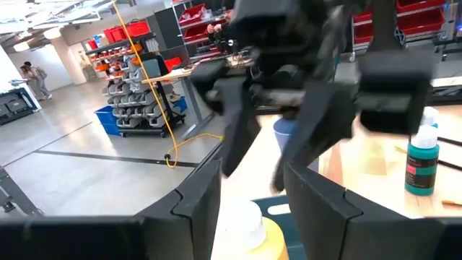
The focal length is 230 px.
Horizontal side of the fingertips where the small teal-banded bottle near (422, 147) appears: right
Left/right direction to push the small teal-banded bottle to the blue cup: left.
